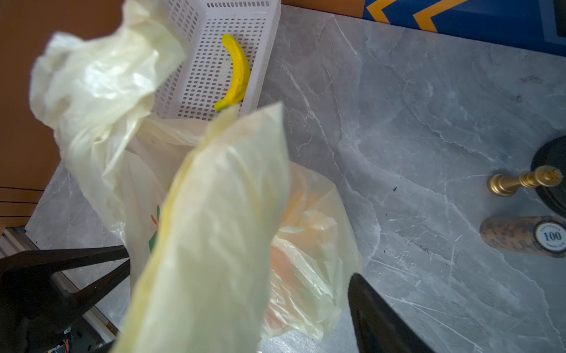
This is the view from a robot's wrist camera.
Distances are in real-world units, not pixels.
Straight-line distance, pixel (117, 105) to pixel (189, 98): 16 inches.
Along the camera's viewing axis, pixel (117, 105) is 3 inches out.
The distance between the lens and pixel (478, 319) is 10 inches.
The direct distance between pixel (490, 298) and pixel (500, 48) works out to 14 inches.
